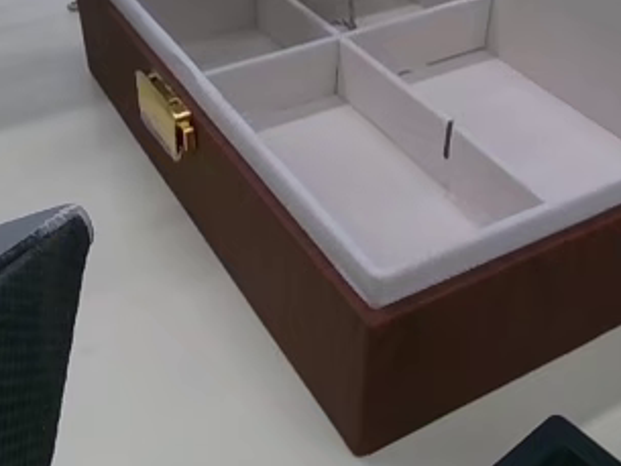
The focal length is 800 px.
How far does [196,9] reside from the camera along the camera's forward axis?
346 millimetres

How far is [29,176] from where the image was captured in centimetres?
29.2

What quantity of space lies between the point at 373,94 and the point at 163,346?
12.6cm

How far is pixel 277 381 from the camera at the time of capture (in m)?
0.225

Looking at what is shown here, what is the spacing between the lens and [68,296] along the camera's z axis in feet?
0.307

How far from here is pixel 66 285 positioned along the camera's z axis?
9.3cm

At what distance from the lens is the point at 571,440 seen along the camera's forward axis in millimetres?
189

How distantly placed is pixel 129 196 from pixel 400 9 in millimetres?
174

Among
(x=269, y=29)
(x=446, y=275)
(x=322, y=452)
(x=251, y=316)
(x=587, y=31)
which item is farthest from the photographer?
(x=269, y=29)

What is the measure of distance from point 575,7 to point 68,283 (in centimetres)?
26.1

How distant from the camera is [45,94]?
33.5cm

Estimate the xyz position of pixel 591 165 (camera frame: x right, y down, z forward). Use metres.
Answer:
(0.102, -0.024, 0.290)

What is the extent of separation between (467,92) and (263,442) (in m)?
0.178

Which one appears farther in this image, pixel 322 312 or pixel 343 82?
pixel 343 82

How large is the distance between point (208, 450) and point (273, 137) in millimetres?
131

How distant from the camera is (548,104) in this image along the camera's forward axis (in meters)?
0.319

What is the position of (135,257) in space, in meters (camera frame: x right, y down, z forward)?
(-0.058, 0.008, 0.261)

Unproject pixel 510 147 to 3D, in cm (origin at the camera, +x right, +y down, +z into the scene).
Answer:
(7.4, -3.2, 29.7)

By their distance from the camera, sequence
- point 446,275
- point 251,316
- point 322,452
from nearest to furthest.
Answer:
point 446,275 → point 322,452 → point 251,316

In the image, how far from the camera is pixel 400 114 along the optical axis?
0.943ft

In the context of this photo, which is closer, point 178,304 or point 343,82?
point 178,304

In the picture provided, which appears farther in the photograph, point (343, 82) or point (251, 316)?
point (343, 82)

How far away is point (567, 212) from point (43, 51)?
0.263m
